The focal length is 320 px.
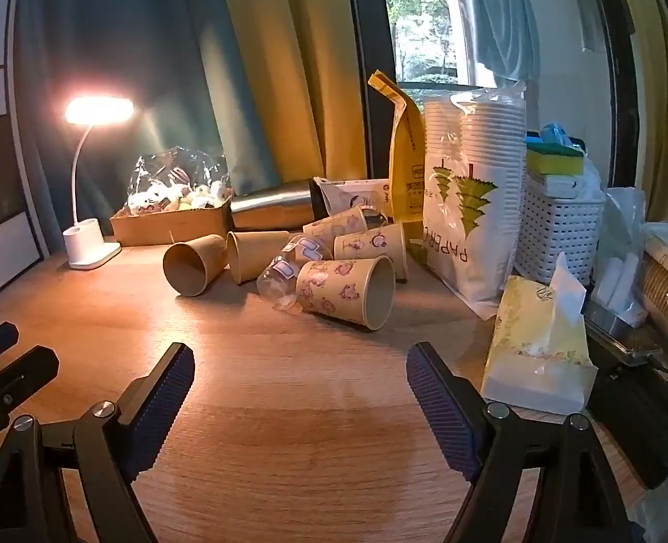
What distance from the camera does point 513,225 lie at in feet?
0.90

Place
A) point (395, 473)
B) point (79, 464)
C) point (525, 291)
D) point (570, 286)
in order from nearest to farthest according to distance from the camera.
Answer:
1. point (79, 464)
2. point (395, 473)
3. point (570, 286)
4. point (525, 291)

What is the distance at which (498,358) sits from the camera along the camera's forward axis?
0.647ft

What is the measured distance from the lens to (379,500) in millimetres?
151

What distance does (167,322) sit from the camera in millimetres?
320

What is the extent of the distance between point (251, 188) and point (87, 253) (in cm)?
35.9

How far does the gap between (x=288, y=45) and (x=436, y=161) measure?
389 mm

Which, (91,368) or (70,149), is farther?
(70,149)

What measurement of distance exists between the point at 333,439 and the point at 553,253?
0.953 ft

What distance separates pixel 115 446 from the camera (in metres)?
0.06

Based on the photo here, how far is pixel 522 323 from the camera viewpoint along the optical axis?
202 mm

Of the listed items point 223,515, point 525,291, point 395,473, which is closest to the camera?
point 223,515

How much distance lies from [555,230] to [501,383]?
184 mm

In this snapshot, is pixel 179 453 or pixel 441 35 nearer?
pixel 179 453

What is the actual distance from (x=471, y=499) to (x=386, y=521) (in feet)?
0.44

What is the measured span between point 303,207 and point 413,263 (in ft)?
0.72

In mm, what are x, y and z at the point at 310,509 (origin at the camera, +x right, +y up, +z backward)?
(-10, -142, -148)

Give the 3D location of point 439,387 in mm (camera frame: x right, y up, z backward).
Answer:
(33, -35, -88)

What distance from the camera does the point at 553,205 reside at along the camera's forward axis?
0.866 ft

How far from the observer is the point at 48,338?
280mm

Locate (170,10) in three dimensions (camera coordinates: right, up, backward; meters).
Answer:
(-0.375, 0.634, -0.481)

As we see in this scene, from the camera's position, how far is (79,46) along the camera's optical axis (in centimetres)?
43.7

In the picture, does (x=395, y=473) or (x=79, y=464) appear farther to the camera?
(x=395, y=473)
